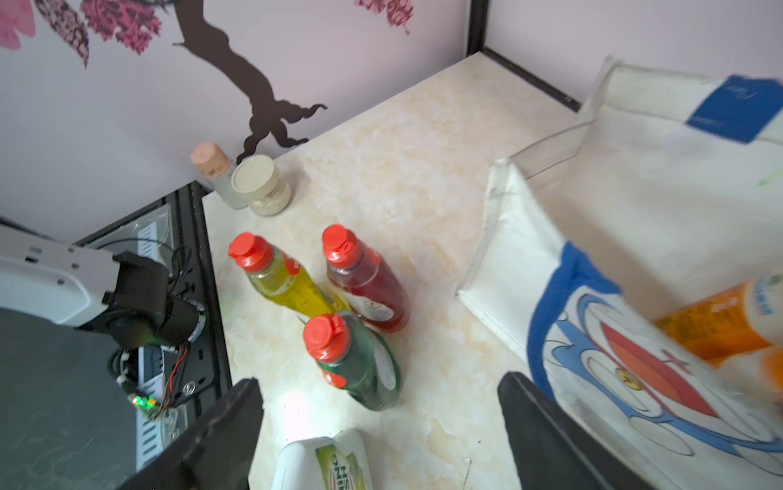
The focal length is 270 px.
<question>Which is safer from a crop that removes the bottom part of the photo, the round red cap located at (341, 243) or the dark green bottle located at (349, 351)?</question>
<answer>the round red cap</answer>
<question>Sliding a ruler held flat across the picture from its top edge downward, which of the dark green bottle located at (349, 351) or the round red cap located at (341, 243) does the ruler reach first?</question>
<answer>the round red cap</answer>
